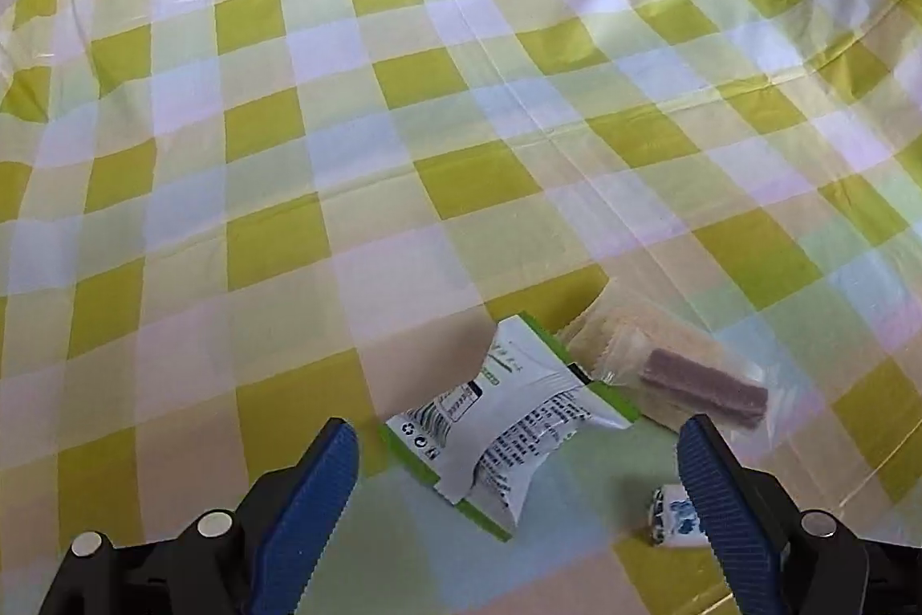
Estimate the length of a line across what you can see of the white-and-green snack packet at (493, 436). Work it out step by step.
Real size ≈ 6.5 cm
Endpoints: (436, 490), (572, 362)
Apparent size = √((572 - 436)² + (490 - 362)²) = 187 px
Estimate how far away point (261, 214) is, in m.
0.246
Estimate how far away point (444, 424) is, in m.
0.155
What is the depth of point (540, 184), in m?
0.263
